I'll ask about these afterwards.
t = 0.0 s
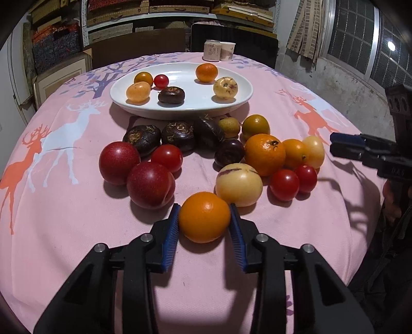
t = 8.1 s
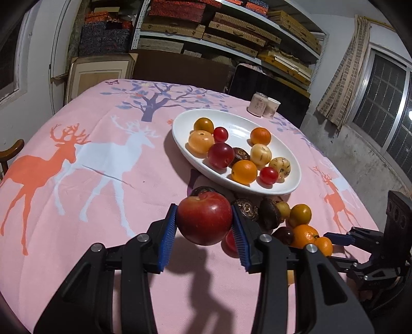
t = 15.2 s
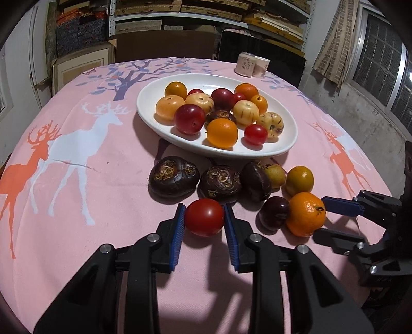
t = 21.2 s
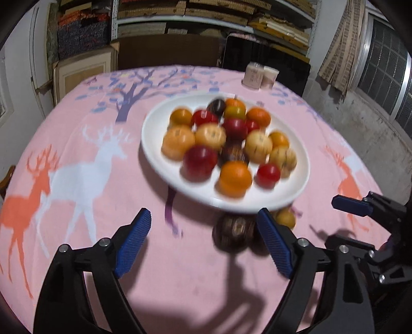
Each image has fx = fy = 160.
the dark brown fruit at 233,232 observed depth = 136 millimeters.
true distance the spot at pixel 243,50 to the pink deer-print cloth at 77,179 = 1416 millimeters.
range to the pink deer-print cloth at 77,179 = 160 millimeters.
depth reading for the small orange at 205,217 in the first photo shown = 95 millimeters.
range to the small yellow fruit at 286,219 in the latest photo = 154 millimeters.
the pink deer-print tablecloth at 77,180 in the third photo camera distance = 135 millimeters.
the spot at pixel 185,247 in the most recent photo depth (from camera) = 142 millimeters.
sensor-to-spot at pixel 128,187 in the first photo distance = 110 millimeters.
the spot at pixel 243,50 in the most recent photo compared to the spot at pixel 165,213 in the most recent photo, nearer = The spot at pixel 165,213 in the most recent photo.
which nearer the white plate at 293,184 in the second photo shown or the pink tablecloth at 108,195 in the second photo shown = The pink tablecloth.
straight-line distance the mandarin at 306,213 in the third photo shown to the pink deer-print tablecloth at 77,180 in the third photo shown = 236 millimeters.
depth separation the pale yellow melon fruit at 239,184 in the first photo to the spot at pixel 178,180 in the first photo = 34 millimeters.
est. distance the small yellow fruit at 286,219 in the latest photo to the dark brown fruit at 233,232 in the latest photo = 68 millimeters.
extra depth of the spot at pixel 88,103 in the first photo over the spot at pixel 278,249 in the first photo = 185 millimeters.
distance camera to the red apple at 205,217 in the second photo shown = 97 millimeters.
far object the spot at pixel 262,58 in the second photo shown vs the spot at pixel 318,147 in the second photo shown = The spot at pixel 318,147 in the second photo shown.
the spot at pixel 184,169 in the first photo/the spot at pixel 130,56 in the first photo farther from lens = The spot at pixel 130,56 in the first photo.
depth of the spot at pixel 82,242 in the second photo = 105 millimeters.
